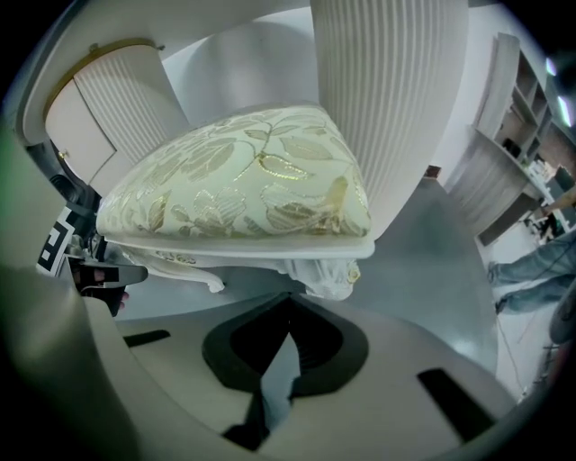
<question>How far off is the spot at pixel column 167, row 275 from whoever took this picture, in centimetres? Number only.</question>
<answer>22.8</answer>
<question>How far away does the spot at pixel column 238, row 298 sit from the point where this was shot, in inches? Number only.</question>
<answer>16.6</answer>
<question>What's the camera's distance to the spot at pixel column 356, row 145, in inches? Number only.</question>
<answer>8.4</answer>
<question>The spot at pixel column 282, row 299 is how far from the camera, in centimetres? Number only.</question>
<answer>9.6</answer>
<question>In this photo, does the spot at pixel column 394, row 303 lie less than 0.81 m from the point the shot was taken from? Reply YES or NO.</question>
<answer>YES</answer>
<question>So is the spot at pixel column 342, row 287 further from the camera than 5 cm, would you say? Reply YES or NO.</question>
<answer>YES</answer>
